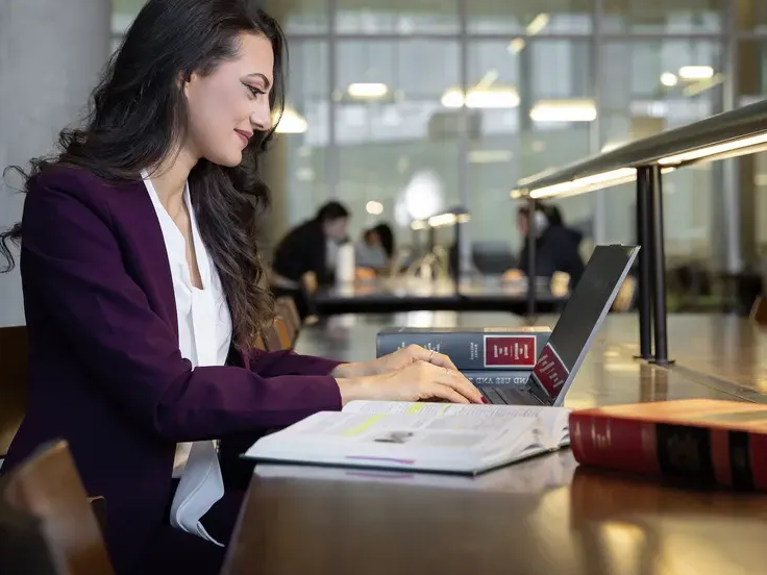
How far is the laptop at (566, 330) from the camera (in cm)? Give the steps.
Endpoints: (636, 245), (490, 403)
Physical span ≈ 32.2 cm
Apparent span = √((636 - 490)² + (403 - 245)²) = 215 px
Focal length ≈ 1110 px
Distance = focal length · physical span / apparent span = 1110 · 32.2 / 215 = 166.2 cm
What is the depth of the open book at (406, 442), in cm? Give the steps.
Endpoints: (270, 434), (568, 444)
Physical span ≈ 31.7 cm
Apparent span = √((568 - 270)² + (444 - 434)²) = 298 px
Distance = focal length · physical span / apparent span = 1110 · 31.7 / 298 = 118.1 cm
